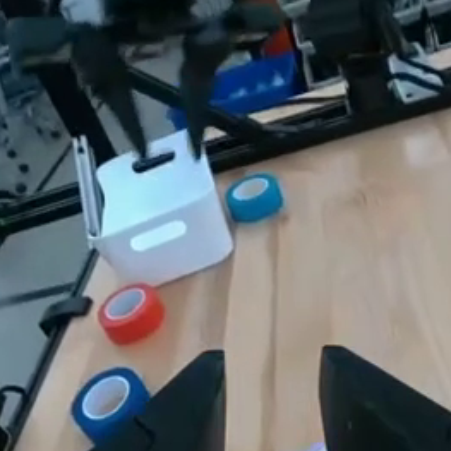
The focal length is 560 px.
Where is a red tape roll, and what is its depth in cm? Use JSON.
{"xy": [132, 311], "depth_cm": 52.1}
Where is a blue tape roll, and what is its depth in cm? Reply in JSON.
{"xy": [114, 396], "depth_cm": 44.6}
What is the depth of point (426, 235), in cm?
49.6
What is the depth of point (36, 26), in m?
0.340
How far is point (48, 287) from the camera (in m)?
2.467
